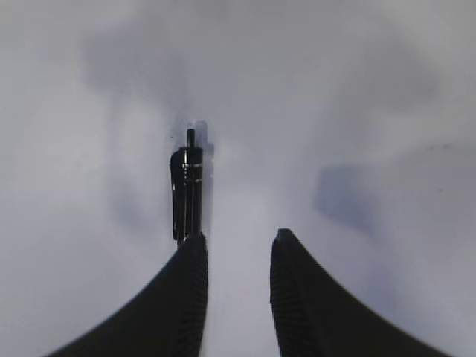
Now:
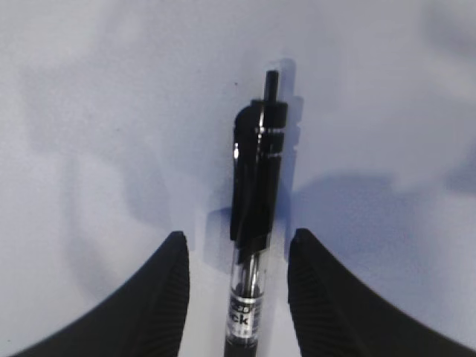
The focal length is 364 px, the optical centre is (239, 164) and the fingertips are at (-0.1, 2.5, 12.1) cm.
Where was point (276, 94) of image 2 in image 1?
[194, 142]
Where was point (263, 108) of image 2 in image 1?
[186, 152]
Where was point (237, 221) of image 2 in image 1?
[175, 224]
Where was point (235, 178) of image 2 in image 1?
[173, 197]
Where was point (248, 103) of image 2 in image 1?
[177, 149]
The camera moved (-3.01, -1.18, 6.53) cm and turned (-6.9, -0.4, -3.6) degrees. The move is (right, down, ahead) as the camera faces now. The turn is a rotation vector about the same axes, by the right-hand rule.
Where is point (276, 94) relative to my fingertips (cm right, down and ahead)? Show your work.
Same point in image 1: (194, 142)
Lens distortion: small
Corrected for the turn = (194, 142) rotated by (6.9, 0.4, 3.6) degrees = (199, 95)
Parallax in x = 199 - 276 = -77 px
Pixels from centre = 199 - 239 = -40 px
Depth = (focal length · move right - pixels from centre · move ahead) / parallax = (364 · (-3.01) - (-40) · 6.53) / (-77) = (-1095.64 - (-261.2)) / (-77) = -834.44 / (-77) = 10.8 cm
Right of the camera = (x - centre x) · depth / focal length = (276 - 239) · 10.8 / 364 = 1.1 cm
Down from the camera = (y - centre y) · depth / focal length = (94 - 164) · 10.8 / 364 = -2.1 cm
Offset = (right, down, depth) - fingertips = (1.1, -2.1, 10.8) - (-0.1, 2.5, 12.1) = (1.2, -4.6, -1.3) cm
Between the fingers? no
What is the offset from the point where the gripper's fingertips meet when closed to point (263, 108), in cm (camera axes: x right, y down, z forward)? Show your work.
Same point in image 1: (186, 152)
Lens distortion: small
Corrected for the turn = (186, 152) rotated by (6.9, 0.4, 3.6) degrees = (190, 105)
Parallax in x = 190 - 263 = -73 px
Pixels from centre = 190 - 239 = -49 px
Depth = (focal length · move right - pixels from centre · move ahead) / parallax = (364 · (-3.01) - (-49) · 6.53) / (-73) = (-1095.64 - (-319.97)) / (-73) = -775.67 / (-73) = 10.6 cm
Right of the camera = (x - centre x) · depth / focal length = (263 - 239) · 10.6 / 364 = 0.7 cm
Down from the camera = (y - centre y) · depth / focal length = (108 - 164) · 10.6 / 364 = -1.6 cm
Offset = (right, down, depth) - fingertips = (0.7, -1.6, 10.6) - (-0.1, 2.5, 12.1) = (0.8, -4.1, -1.5) cm
Between the fingers? no
